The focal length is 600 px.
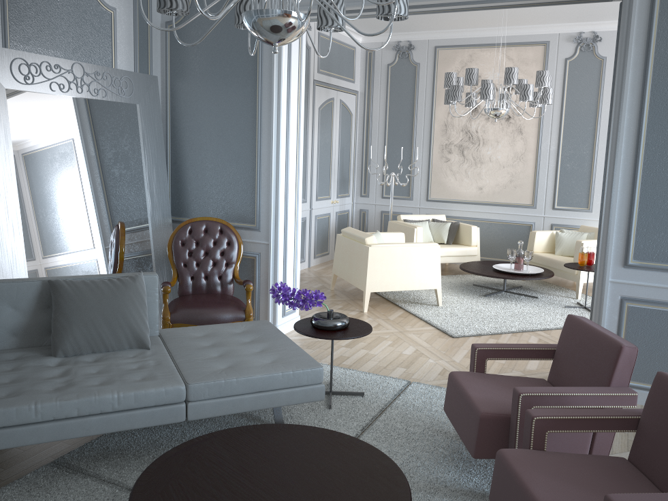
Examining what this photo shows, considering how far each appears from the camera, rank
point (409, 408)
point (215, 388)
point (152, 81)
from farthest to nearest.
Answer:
1. point (152, 81)
2. point (409, 408)
3. point (215, 388)

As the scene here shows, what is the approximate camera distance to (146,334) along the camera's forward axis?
2.79 meters

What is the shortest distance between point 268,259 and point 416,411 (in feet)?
5.26

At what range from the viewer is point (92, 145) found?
3.76m

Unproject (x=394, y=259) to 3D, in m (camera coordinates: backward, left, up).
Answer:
(-5.03, -0.50, -0.08)

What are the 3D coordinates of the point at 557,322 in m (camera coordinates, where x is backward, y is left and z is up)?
(-4.82, -1.78, -0.58)

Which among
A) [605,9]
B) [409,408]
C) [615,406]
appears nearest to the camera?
[615,406]

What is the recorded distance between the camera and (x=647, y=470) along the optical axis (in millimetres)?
1913

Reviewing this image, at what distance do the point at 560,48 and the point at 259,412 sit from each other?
543 centimetres

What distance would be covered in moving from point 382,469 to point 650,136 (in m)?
2.23

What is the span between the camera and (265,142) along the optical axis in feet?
13.4

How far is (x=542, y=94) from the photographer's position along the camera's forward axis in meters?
5.36

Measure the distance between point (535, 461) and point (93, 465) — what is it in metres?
1.71

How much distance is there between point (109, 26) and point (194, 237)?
147cm

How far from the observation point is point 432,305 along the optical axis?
5.22m

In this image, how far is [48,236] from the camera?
3465mm

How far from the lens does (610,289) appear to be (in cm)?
327

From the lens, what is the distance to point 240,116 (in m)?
4.13

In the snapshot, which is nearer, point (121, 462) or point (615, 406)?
point (615, 406)

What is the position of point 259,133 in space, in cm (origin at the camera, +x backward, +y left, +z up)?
(-408, 50, 80)

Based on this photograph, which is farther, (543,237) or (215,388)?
(543,237)

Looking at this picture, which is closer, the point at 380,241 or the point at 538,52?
the point at 380,241

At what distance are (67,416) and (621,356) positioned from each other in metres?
2.05
